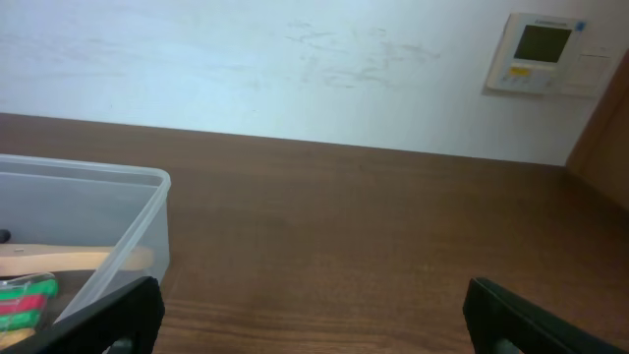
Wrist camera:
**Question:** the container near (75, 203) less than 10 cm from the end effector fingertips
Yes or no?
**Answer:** No.

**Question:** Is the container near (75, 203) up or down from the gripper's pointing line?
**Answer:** Down.

